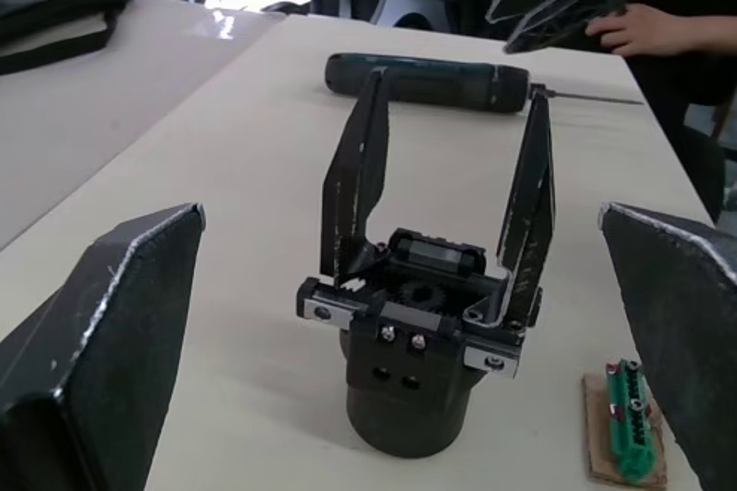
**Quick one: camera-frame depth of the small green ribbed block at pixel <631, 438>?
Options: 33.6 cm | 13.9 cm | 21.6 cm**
21.6 cm

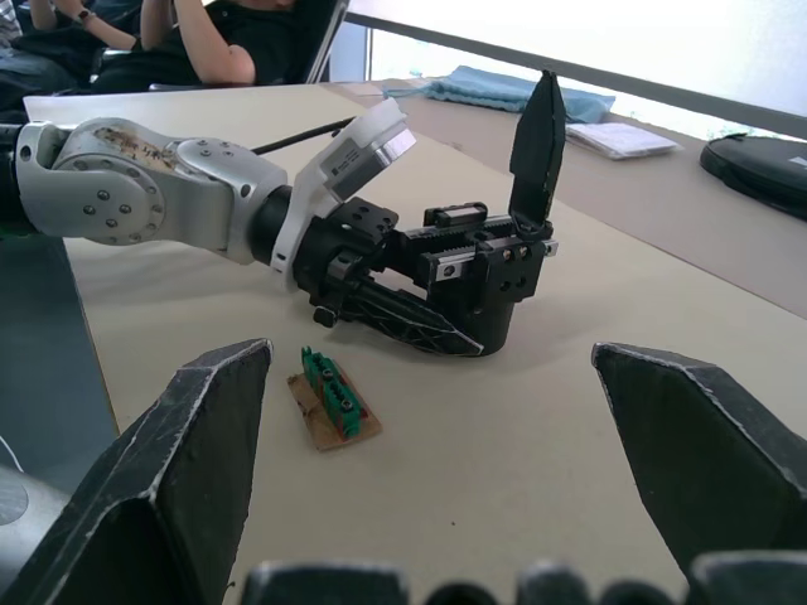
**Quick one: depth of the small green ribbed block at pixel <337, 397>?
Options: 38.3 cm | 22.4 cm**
22.4 cm

